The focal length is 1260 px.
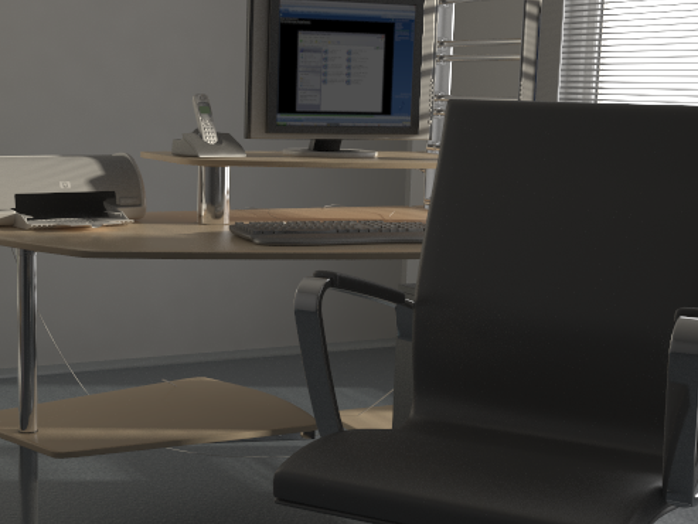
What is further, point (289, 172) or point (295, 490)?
point (289, 172)

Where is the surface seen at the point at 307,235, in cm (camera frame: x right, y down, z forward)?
(-9, -6, 268)

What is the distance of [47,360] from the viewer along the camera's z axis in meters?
4.56

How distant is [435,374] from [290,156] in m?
1.14

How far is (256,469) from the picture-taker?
3506 millimetres

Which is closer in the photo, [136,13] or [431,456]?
[431,456]

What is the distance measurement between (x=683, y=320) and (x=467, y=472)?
347mm

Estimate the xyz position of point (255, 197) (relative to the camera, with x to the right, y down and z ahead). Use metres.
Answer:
(-0.37, -0.25, 4.91)

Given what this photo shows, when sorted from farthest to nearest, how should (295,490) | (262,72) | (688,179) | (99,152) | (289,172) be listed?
(289,172) → (99,152) → (262,72) → (688,179) → (295,490)

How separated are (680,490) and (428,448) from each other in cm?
35

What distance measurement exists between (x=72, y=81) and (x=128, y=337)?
98 centimetres

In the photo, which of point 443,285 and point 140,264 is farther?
point 140,264

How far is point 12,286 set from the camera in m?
4.45

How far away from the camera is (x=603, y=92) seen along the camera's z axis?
433 centimetres

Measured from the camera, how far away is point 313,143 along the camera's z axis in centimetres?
328

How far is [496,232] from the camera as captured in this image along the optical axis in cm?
212

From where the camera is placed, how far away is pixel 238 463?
355 centimetres

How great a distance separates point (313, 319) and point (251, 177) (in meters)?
3.08

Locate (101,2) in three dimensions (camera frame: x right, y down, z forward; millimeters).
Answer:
(-891, -934, 4490)

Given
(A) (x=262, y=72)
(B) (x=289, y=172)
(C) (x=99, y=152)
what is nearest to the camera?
(A) (x=262, y=72)

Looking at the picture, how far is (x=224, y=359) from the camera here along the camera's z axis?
16.1 feet

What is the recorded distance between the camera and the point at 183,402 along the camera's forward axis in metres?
3.09

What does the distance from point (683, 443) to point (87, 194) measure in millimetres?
1747
